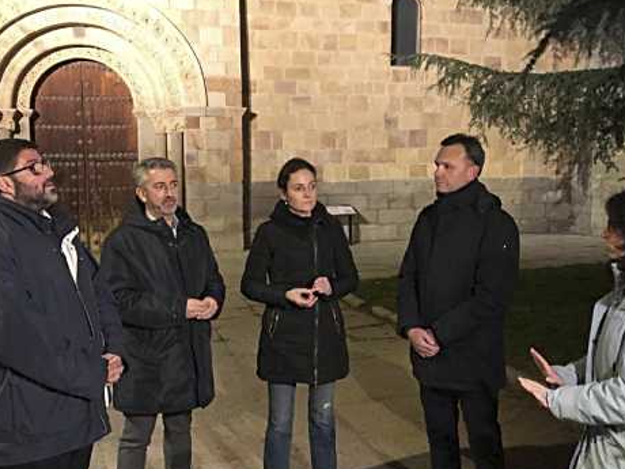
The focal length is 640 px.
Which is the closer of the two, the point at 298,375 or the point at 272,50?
the point at 298,375

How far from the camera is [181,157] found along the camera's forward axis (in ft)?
36.2

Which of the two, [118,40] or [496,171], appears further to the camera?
[496,171]

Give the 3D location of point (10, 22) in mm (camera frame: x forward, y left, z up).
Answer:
(10093, 4660, 3275)

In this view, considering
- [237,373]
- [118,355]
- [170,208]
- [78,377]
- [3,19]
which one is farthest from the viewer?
[3,19]

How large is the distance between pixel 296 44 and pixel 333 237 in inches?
352

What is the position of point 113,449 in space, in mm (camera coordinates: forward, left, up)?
(4115, 1247, -1347)

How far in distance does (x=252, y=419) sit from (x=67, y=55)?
8433 millimetres

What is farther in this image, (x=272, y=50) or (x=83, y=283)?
(x=272, y=50)

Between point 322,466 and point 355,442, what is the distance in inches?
36.0

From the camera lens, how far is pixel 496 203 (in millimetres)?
2916

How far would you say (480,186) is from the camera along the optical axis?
2.95 meters

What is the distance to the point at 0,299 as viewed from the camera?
6.80ft

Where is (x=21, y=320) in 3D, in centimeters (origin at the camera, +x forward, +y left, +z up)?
(210, 93, -27)

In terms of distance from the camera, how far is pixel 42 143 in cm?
1118

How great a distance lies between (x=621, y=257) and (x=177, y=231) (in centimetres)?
203

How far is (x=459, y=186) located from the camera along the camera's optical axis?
2.90 m

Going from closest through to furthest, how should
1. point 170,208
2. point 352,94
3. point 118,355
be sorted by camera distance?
point 118,355 < point 170,208 < point 352,94

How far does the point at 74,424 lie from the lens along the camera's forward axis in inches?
88.9

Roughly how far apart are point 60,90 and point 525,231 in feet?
30.4

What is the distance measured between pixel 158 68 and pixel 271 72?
1.96 meters

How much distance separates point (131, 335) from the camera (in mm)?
3091

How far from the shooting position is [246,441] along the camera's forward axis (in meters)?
4.18
